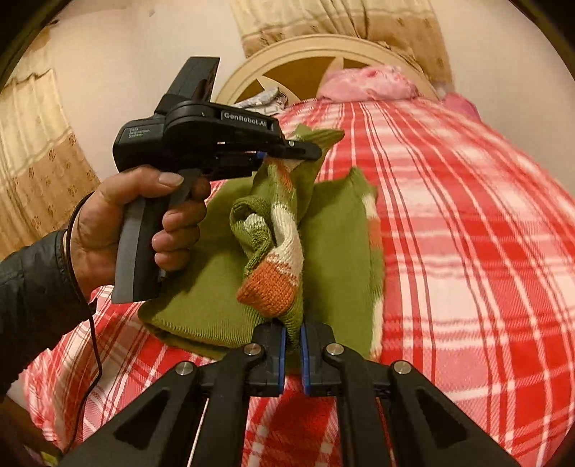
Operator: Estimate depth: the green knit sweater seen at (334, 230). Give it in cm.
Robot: 20.6 cm
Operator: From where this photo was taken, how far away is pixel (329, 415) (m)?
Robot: 0.105 m
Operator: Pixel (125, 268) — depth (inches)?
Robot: 4.7 in
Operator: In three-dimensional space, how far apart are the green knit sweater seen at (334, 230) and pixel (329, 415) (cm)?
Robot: 15.7 cm
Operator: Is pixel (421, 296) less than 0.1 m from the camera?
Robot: no
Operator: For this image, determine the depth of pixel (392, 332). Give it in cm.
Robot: 13.5 cm
